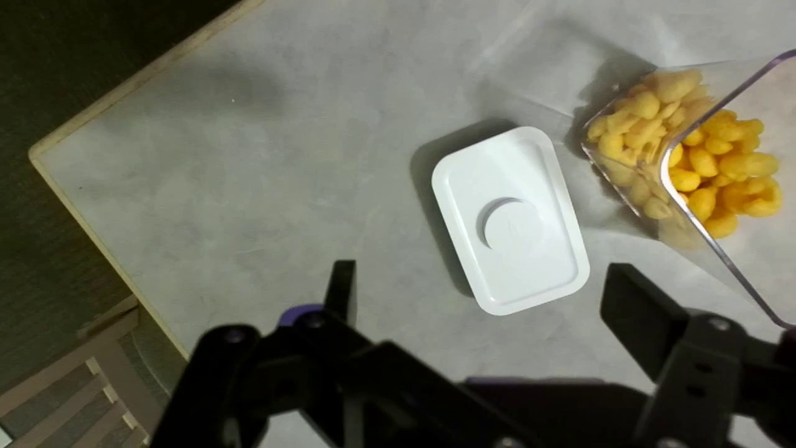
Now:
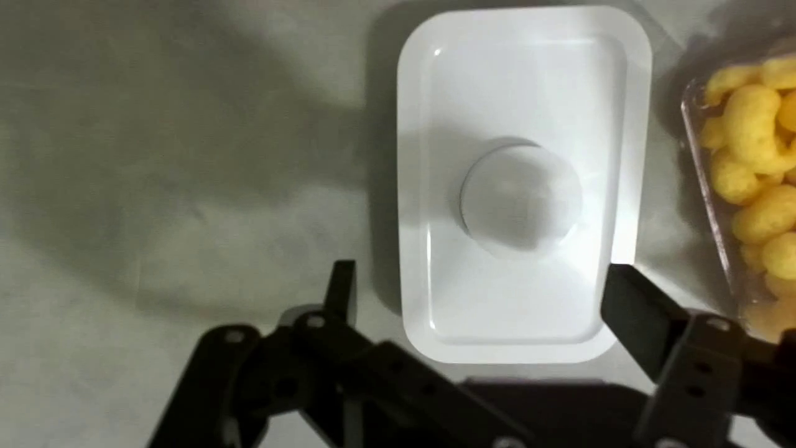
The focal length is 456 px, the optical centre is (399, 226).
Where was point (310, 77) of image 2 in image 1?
[387, 195]
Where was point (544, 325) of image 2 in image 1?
[547, 279]
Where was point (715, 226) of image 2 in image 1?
[623, 197]
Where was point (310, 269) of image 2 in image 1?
[418, 288]
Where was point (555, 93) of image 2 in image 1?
[511, 172]
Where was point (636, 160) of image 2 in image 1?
[562, 188]
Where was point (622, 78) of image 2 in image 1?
[540, 154]
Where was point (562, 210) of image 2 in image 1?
[534, 224]
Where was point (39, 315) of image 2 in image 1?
hidden
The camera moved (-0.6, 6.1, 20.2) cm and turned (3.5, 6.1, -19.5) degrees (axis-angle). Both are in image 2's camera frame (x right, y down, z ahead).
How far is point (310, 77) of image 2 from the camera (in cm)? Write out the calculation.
Same point in image 1: (387, 195)
Lens distortion: small
Corrected for the turn = (387, 195) rotated by (-3.5, -6.1, 19.5) degrees = (346, 212)
Shift in y = 212 - 77 = 135 px
Pixels from centre = 212 - 226 = -14 px
Depth = (focal length * move down - pixels from centre * move ahead) / shift = (456 * 6.1 - (-14) * 20.2) / 135 = (2781.6 - (-282.8)) / 135 = 3064.4 / 135 = 22.7 cm
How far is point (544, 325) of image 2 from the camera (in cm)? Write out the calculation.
Same point in image 1: (547, 279)
Lens distortion: small
Corrected for the turn = (547, 279) rotated by (-3.5, -6.1, 19.5) degrees = (467, 343)
Shift in x = 467 - 544 = -77 px
Pixels from centre = 467 - 399 = 68 px
Depth = (focal length * move right - pixels from centre * move ahead) / shift = (456 * (-0.6) - 68 * 20.2) / (-77) = (-273.6 - 1373.6) / (-77) = -1647.2 / (-77) = 21.4 cm
